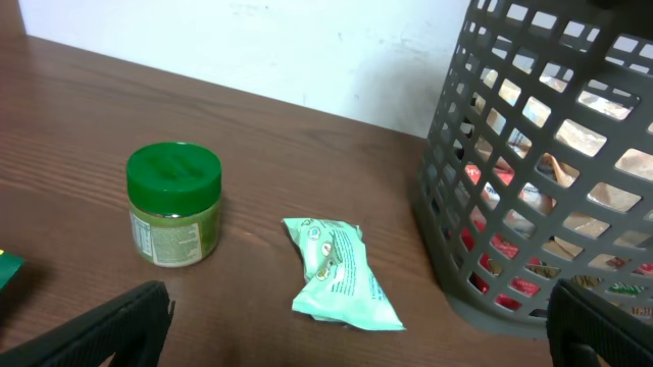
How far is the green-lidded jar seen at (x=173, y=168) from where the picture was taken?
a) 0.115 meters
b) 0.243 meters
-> b)
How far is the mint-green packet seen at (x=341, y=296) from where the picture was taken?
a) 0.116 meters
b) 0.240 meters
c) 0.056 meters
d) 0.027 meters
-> b)
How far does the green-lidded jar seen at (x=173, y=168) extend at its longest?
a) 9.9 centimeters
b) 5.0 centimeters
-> a)
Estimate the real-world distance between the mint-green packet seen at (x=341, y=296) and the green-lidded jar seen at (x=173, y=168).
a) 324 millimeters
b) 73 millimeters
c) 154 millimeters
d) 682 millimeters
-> c)
